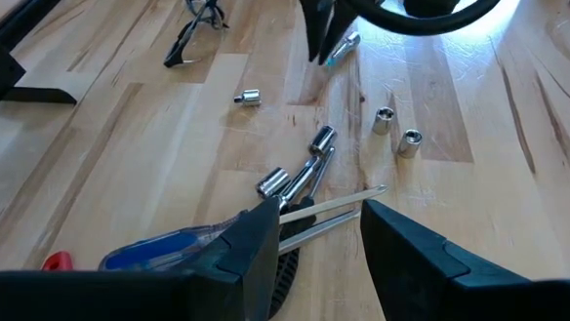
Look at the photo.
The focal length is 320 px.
- which farther pixel (x=248, y=166) or pixel (x=245, y=19): Pixel (x=245, y=19)
- Euclidean distance pixel (x=245, y=19) to pixel (x=248, y=166): 9.3 inches
- distance from camera to pixel (x=527, y=218): 9.5 inches
- sensor-to-pixel (x=529, y=269) distance: 8.6 inches
- pixel (x=327, y=101) range from camera: 12.6 inches
- pixel (x=371, y=105) distance from lens: 12.4 inches
